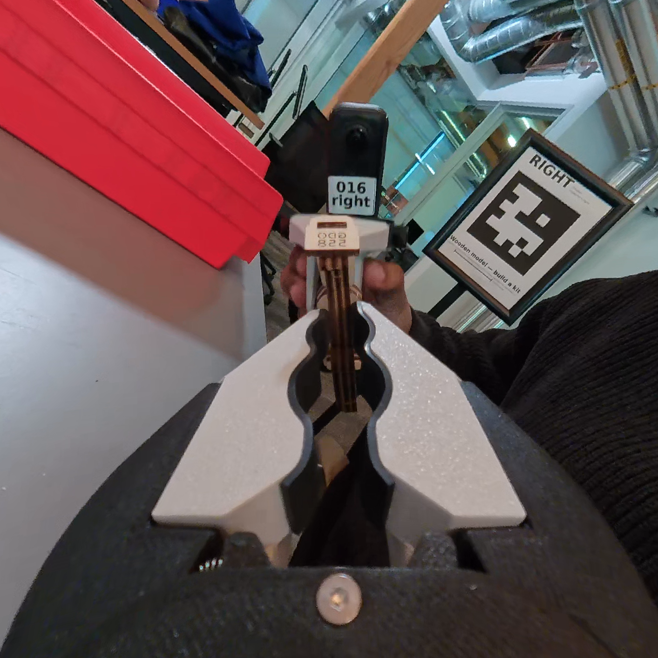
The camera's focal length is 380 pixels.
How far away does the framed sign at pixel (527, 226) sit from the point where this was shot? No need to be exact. 75 cm.
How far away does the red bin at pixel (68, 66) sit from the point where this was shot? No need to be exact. 29 cm.
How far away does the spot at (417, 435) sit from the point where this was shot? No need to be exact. 8 cm.
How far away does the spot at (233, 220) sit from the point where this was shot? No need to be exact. 37 cm.
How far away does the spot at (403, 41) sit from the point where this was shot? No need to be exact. 247 cm.
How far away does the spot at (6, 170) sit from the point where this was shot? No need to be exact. 27 cm.
